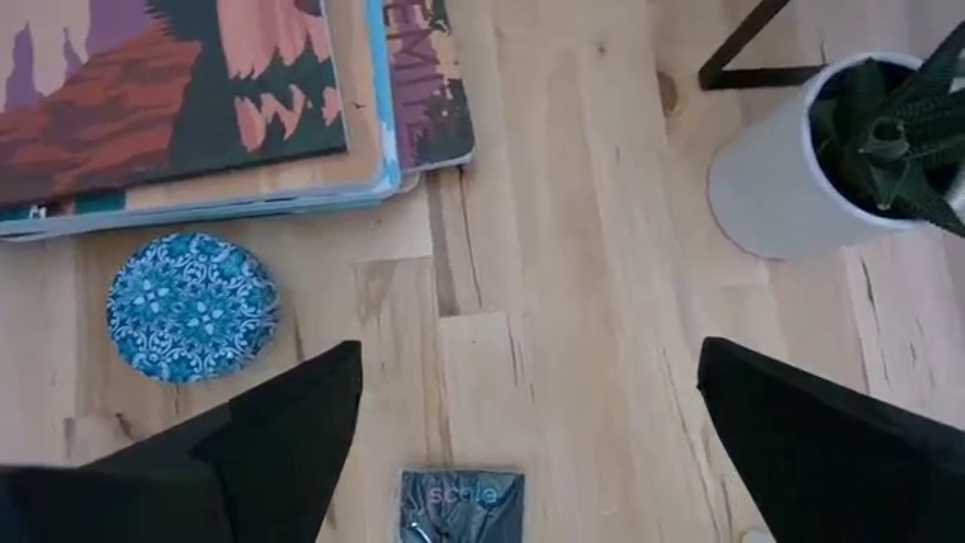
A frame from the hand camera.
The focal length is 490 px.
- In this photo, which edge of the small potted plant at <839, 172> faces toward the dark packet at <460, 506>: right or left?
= left
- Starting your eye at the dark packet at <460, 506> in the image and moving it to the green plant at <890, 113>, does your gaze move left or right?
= right
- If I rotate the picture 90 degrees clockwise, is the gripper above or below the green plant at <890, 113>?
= above
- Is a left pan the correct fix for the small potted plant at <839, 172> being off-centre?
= no
